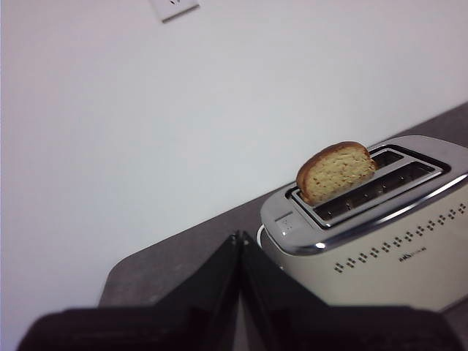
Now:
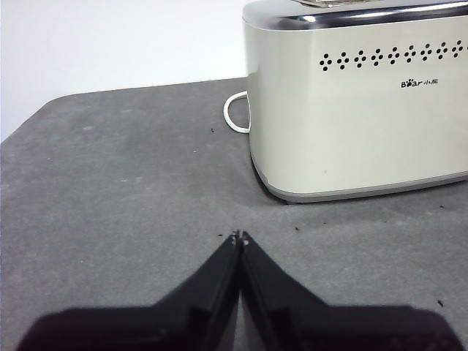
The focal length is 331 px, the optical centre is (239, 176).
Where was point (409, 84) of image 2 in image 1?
[405, 257]
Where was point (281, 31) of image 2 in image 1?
[299, 256]
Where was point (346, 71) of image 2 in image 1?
[356, 267]
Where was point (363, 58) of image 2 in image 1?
[365, 256]
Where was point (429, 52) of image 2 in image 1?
[411, 235]
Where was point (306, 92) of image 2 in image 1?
[332, 287]
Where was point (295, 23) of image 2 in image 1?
[309, 251]
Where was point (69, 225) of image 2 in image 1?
out of view
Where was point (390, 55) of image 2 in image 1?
[383, 248]
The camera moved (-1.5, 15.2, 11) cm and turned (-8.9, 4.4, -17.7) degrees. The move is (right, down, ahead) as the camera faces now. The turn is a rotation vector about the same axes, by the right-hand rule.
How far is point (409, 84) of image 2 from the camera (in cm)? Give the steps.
Same point in image 1: (405, 257)
Lens distortion: small
With the camera's turn undone = (405, 257) rotated by (8.9, -4.4, 17.7) degrees = (347, 243)
Shift in y = 243 - 84 = 159 px
Pixels from centre = 243 - 176 = 67 px
Depth = (focal length · move down - pixels from centre · move ahead) / shift = (331 · 15.2 - 67 · 11) / 159 = (5031.2 - 737) / 159 = 4294.2 / 159 = 27.0 cm
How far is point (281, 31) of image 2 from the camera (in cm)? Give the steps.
Same point in image 1: (299, 256)
Lens distortion: small
With the camera's turn undone = (299, 256) rotated by (8.9, -4.4, 17.7) degrees = (254, 213)
Shift in y = 213 - 31 = 182 px
Pixels from centre = 213 - 176 = 37 px
Depth = (focal length · move down - pixels from centre · move ahead) / shift = (331 · 15.2 - 37 · 11) / 182 = (5031.2 - 407) / 182 = 4624.2 / 182 = 25.4 cm
